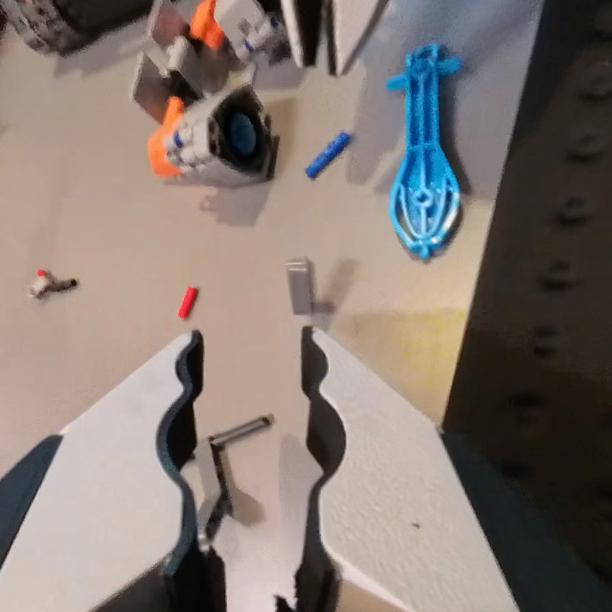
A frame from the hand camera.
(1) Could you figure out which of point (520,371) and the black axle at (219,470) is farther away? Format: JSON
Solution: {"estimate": "black axle at (219,470)"}
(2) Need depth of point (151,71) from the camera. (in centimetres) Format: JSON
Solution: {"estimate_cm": 24.9}
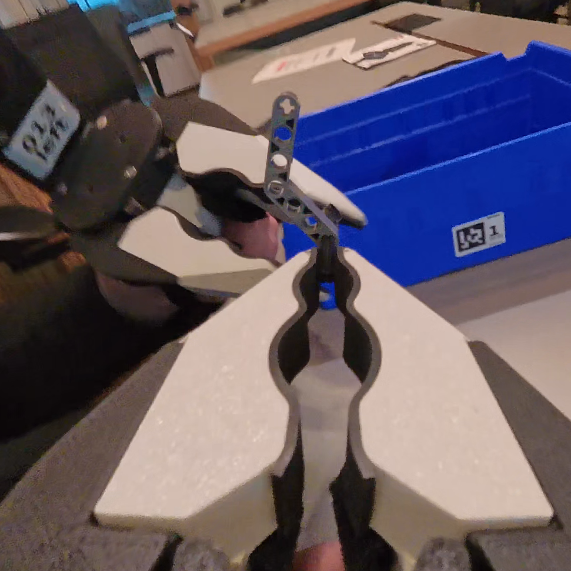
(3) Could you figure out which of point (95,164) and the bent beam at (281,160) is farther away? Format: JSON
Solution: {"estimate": "point (95,164)"}
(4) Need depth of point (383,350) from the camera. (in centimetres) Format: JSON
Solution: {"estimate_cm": 9.1}
